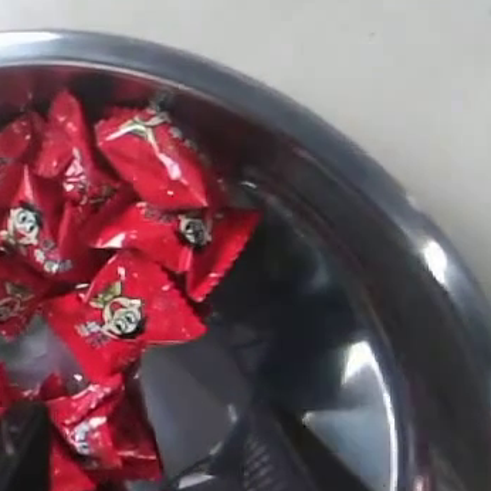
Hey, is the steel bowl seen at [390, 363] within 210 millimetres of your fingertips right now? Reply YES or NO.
YES.

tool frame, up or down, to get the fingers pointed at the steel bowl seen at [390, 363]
Down.

